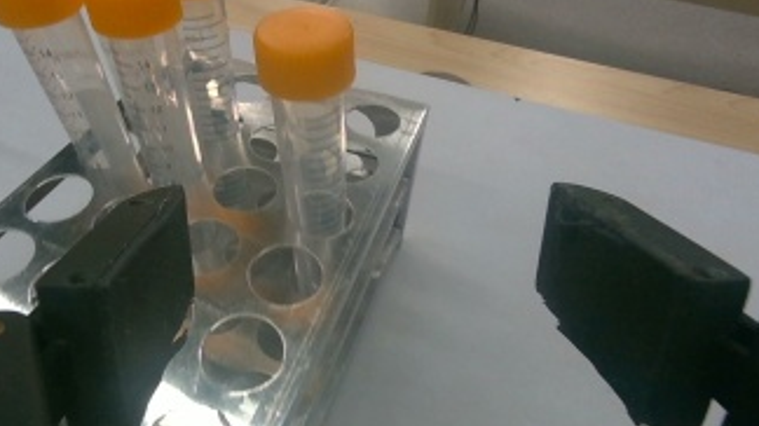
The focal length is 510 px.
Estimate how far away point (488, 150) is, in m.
0.279
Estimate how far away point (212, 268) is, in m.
0.130
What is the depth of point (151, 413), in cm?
10.5
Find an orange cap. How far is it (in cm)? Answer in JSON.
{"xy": [303, 36], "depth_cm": 10.1}
